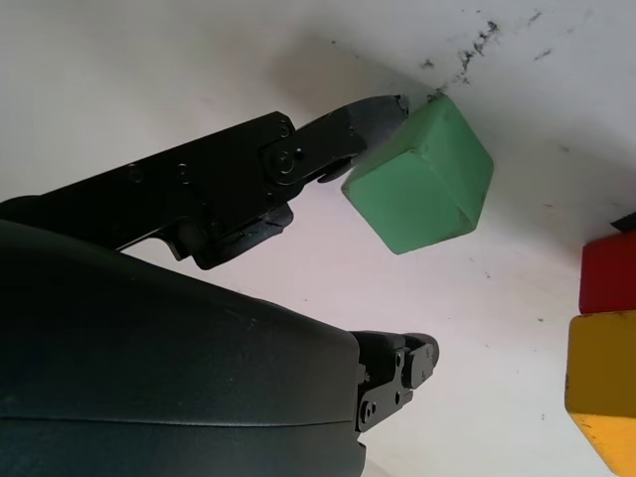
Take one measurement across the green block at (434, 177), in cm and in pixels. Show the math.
True span ≈ 6.7 cm
Endpoints: (374, 229), (479, 140)
Span in the image = √((479 − 374)² + (229 − 140)²) = 138 px
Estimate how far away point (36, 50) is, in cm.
31.0
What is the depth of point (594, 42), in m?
0.146
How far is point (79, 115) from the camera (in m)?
0.346
